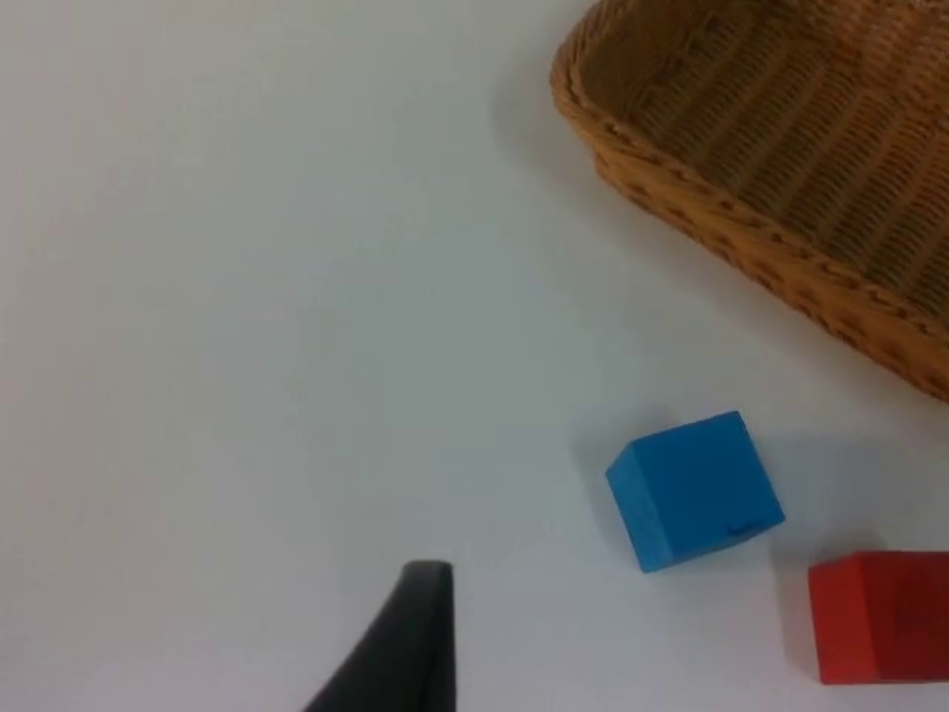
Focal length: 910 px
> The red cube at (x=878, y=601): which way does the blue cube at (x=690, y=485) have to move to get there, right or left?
Right
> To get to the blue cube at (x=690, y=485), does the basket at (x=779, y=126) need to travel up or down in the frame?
Down
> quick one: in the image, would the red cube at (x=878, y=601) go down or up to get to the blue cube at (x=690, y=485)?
Up
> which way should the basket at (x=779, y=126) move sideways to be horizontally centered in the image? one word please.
Left
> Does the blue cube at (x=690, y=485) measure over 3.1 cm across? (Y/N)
Y
